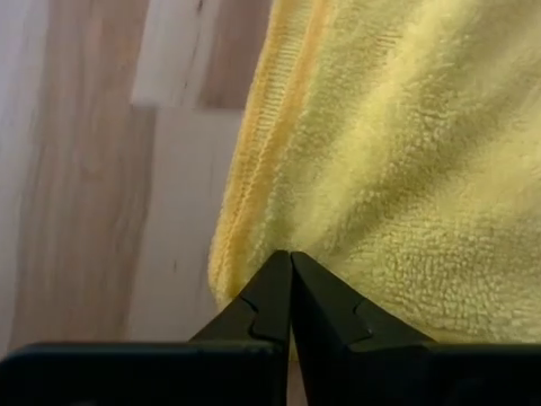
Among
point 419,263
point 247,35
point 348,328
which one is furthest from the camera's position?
point 247,35

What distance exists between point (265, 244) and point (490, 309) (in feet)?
0.236

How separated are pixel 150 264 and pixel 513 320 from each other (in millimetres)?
115

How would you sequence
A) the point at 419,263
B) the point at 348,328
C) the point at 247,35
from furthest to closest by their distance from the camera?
the point at 247,35 → the point at 419,263 → the point at 348,328

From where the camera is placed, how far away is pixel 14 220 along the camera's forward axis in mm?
120

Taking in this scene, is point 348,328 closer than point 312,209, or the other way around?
point 348,328

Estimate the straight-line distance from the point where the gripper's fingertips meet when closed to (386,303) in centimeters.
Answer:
3.0

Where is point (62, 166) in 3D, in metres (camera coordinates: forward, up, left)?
(0.124, 0.013, 0.072)

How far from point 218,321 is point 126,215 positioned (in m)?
0.072

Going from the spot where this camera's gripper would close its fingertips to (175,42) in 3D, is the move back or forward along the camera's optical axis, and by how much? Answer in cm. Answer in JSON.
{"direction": "forward", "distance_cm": 2.4}

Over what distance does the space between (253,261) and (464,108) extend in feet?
0.279

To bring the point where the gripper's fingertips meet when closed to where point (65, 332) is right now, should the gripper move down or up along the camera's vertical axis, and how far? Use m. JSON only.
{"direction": "down", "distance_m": 0.021}

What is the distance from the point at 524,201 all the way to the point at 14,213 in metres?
0.168

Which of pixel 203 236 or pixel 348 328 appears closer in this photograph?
pixel 348 328

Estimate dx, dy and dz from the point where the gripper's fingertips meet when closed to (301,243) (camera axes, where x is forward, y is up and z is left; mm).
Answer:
(4, 8, -2)

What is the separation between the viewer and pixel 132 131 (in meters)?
0.127

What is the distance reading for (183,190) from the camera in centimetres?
12.3

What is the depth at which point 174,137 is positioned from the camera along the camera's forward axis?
12.7 cm

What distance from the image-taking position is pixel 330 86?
0.401 feet

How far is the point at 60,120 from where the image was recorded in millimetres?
127

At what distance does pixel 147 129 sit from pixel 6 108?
52mm

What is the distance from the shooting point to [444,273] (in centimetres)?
11.3

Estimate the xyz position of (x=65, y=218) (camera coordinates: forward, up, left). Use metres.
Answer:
(0.121, -0.005, 0.069)

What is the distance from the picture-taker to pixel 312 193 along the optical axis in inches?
4.63

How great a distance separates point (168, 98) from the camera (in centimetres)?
12.9

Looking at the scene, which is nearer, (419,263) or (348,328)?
(348,328)

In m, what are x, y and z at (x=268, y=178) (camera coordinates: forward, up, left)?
(0.117, 0.008, 0.001)
